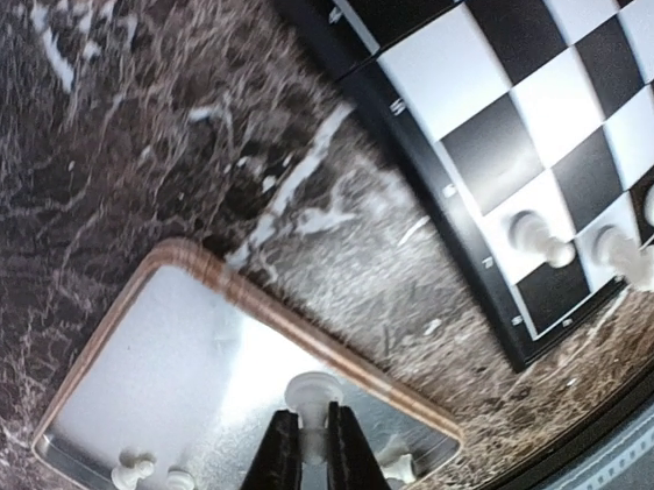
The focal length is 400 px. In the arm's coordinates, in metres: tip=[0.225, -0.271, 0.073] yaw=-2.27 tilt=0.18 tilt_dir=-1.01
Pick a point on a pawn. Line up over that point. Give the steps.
Pawn: pixel (532, 236)
Spot straight below the gripper: (313, 423)
Gap right in the image ≈ 0.076 m
Gap up in the image ≈ 0.037 m
Image right, in the arm's axes = (cos(yaw), sin(yaw)) = (cos(-2.27), sin(-2.27)) = (-0.644, -0.765)
Image up, in the arm's axes = (-sin(yaw), cos(yaw)) = (0.765, -0.644)
Move = gap right · image right + gap up · image up = 0.076 · (-0.644, -0.765) + 0.037 · (0.765, -0.644) = (-0.021, -0.082) m
Goal = tip + move = (0.225, -0.271) + (-0.021, -0.082) = (0.204, -0.353) m
Distance to move = √((-0.021)² + (-0.082)²) = 0.085 m
Already lined up (within 0.02 m)? 0.085 ≥ 0.02, so no
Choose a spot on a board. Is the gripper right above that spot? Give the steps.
Board: pixel (512, 62)
Spot straight below the gripper: (313, 423)
Gap right in the image ≈ 0.069 m
Gap up in the image ≈ 0.093 m
Image right, in the arm's axes = (cos(yaw), sin(yaw)) = (cos(-2.27), sin(-2.27)) = (-0.644, -0.765)
Image up, in the arm's axes = (-sin(yaw), cos(yaw)) = (0.765, -0.644)
Move = gap right · image right + gap up · image up = 0.069 · (-0.644, -0.765) + 0.093 · (0.765, -0.644) = (0.027, -0.113) m
Goal = tip + move = (0.225, -0.271) + (0.027, -0.113) = (0.252, -0.384) m
Distance to move = √(0.027² + (-0.113)²) = 0.116 m
Lined up (within 0.02 m)? 0.116 ≥ 0.02, so no
